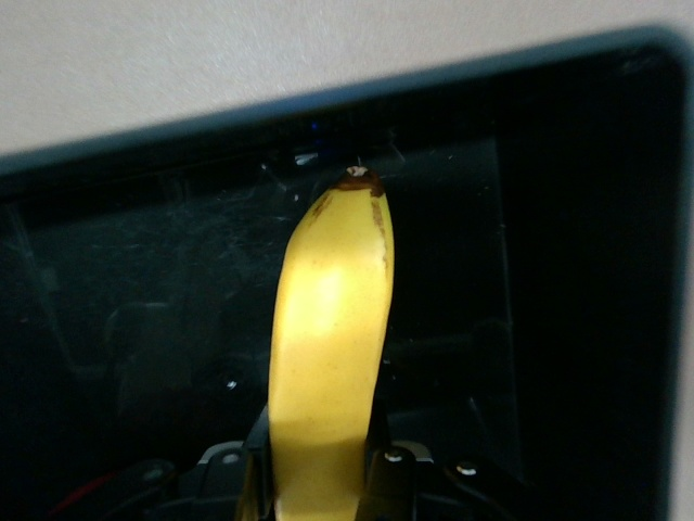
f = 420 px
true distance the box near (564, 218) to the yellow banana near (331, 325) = 9.4 cm.
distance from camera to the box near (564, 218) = 15.0 cm.
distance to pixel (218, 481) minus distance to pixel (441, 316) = -11.0 cm.
